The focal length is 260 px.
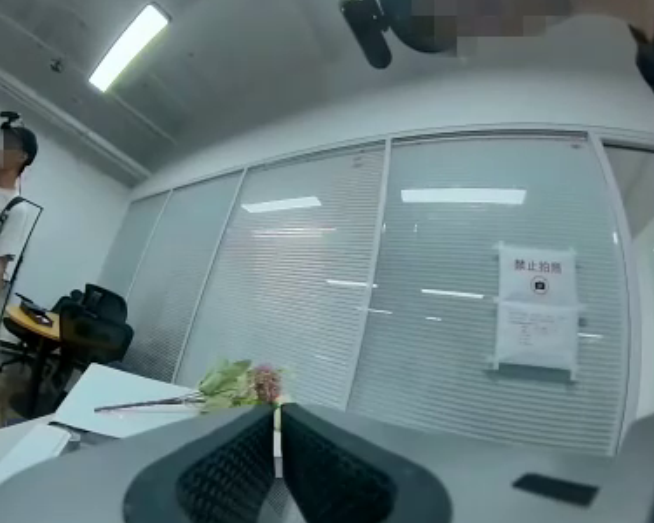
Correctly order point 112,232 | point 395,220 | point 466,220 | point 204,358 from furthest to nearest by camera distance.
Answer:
point 112,232
point 204,358
point 395,220
point 466,220

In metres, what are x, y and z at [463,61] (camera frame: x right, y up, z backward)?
(1.015, 1.397, -1.572)

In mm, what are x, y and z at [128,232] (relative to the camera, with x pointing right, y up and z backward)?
(-2571, 402, -2822)

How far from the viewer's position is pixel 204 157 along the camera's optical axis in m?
2.495

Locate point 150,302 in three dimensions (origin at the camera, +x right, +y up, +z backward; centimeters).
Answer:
(-159.9, -37.8, -205.0)

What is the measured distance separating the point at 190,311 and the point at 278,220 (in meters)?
0.947

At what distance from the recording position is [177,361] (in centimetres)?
165.1

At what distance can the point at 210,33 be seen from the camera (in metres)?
2.048

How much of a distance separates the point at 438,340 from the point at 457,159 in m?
0.932

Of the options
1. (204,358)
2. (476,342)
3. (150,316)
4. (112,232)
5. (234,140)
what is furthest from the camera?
(112,232)

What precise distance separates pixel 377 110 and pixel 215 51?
6.609 ft

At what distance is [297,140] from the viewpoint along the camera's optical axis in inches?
76.12

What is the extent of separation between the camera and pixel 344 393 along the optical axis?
1.141m

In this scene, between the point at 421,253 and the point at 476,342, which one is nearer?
the point at 476,342

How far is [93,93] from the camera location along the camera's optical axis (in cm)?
233.7

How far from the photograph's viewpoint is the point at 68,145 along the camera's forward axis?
2369 mm

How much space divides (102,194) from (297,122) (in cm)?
308.7

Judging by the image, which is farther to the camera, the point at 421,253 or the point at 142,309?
the point at 142,309

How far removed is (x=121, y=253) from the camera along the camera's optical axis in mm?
2725

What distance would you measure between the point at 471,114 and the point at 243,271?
172.4 centimetres

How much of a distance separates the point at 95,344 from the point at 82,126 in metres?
2.885

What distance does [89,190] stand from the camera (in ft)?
8.882

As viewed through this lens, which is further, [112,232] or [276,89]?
[112,232]
